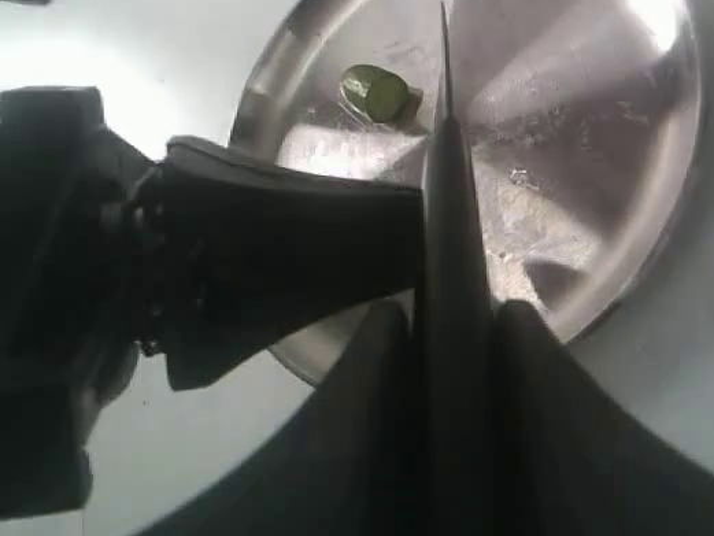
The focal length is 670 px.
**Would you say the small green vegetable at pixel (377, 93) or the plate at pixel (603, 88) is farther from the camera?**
The small green vegetable.

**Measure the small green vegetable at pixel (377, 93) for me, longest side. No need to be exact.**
Approximately 4 centimetres.

